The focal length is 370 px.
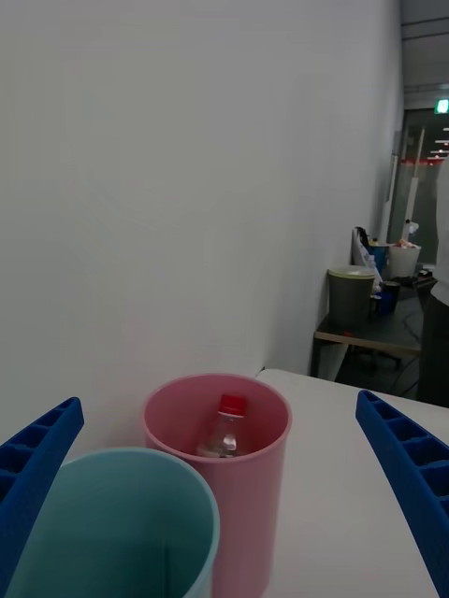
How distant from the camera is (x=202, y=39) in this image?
509 millimetres

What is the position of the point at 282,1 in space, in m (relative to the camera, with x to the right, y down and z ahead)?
(0.123, -0.621, 0.754)

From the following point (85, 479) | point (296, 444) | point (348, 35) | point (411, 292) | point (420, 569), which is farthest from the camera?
point (411, 292)

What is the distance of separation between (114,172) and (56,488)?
0.312 m

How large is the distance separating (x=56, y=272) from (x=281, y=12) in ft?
2.470

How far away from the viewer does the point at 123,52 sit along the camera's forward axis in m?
0.382

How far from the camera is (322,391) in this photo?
864 mm

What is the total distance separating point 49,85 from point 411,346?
4.754ft

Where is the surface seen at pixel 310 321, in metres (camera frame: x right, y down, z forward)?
(0.337, 0.082, 1.430)

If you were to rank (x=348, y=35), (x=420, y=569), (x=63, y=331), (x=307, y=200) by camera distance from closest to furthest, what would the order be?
(x=63, y=331) → (x=420, y=569) → (x=307, y=200) → (x=348, y=35)

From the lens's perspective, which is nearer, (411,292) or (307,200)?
(307,200)

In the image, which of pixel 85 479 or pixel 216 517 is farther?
pixel 85 479

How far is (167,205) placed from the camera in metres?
0.490

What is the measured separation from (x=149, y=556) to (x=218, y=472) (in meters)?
0.119

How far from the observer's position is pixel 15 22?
0.278 meters

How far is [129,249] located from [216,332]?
29.2 cm

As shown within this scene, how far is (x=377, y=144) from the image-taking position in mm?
2707

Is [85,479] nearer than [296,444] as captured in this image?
Yes

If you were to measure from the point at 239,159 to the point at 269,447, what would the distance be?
514 mm

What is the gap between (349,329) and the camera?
158.3cm

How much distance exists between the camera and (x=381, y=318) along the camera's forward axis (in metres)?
1.735

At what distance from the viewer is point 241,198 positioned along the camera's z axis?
0.699 m

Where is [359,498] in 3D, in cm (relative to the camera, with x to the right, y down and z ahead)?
(21.2, 30.8, 56.8)
